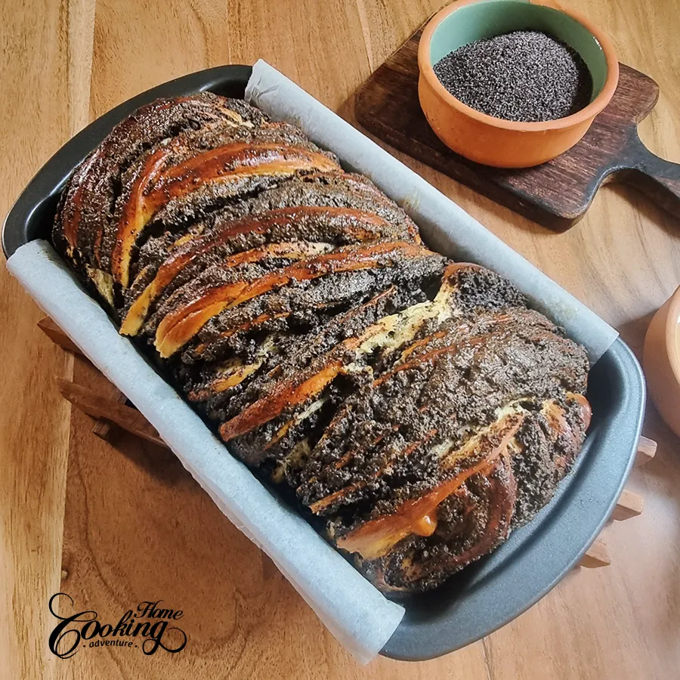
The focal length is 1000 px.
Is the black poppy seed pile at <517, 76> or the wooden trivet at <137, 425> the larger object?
the wooden trivet
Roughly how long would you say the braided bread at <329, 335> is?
22.7 cm
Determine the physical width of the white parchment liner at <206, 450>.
17.0 cm
